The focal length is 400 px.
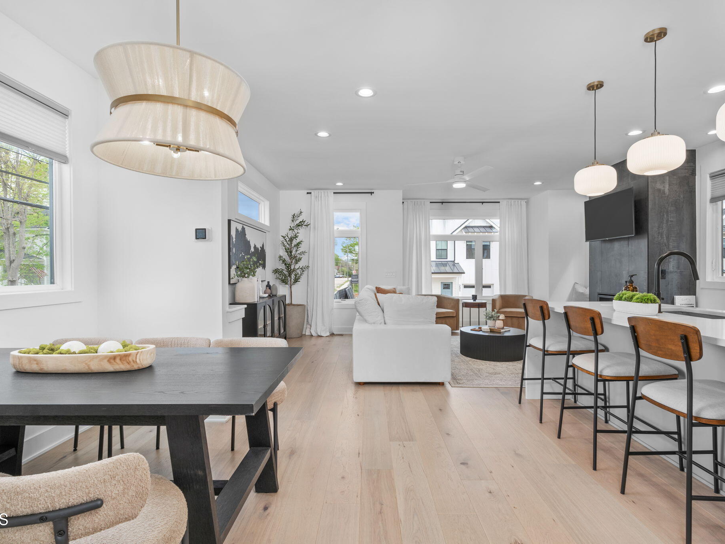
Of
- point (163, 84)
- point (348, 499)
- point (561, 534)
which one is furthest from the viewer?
point (348, 499)

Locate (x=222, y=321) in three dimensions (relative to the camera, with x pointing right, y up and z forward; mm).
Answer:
(-1124, -402, 3279)

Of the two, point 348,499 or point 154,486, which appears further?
point 348,499

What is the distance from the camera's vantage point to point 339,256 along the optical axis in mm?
7441

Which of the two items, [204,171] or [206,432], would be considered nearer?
[204,171]

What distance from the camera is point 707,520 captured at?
1.76m

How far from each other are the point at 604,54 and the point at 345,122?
2220 mm

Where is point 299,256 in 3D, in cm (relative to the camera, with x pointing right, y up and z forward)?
(-111, 27, 717)

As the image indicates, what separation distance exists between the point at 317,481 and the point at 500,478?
1.00m

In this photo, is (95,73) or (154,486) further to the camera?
(95,73)

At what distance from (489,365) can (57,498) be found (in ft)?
14.9

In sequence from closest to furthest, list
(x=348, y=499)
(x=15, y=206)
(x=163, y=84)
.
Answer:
(x=163, y=84) → (x=348, y=499) → (x=15, y=206)

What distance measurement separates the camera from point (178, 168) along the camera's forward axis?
1.67 m

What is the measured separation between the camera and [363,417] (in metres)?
3.13

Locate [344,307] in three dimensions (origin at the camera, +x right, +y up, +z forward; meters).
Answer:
(-0.31, -0.64, 7.31)

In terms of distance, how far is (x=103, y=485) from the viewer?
0.85 meters

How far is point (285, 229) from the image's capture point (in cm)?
730

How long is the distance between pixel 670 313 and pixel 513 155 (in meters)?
2.95

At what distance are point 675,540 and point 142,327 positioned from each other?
349 cm

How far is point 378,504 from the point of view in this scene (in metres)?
1.95

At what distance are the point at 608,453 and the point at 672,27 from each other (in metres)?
2.59

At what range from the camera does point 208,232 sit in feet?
10.5

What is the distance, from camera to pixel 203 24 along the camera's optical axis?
92.6 inches
